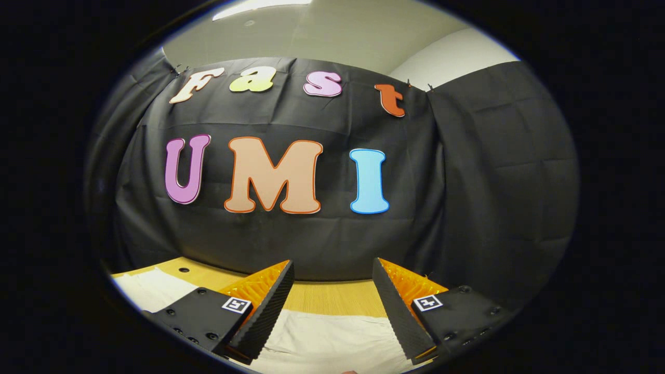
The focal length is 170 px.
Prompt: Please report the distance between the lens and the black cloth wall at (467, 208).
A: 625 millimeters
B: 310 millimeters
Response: A

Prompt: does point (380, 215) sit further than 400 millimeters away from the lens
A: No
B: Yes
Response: B

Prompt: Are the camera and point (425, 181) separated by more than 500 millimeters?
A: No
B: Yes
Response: B

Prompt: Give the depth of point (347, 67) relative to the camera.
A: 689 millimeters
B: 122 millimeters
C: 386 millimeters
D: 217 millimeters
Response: A

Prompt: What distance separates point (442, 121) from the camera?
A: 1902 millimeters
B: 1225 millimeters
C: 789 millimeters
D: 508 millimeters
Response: C

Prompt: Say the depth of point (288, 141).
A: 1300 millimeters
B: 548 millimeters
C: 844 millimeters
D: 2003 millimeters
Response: B

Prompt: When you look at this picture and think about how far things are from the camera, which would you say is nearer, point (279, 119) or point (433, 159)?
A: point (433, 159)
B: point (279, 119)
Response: B

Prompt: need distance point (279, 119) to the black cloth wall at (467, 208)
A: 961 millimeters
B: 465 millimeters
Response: A

